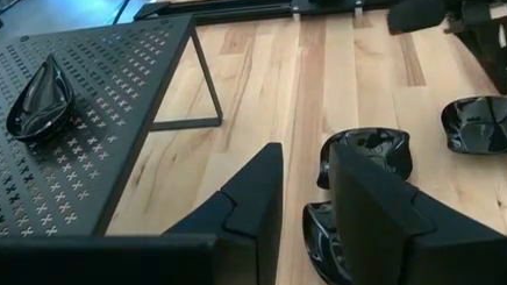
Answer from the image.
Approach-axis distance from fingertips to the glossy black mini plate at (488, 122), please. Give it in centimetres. 26.1 centimetres
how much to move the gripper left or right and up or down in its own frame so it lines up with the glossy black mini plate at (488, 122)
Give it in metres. Right by 0.213 metres, down by 0.103 metres
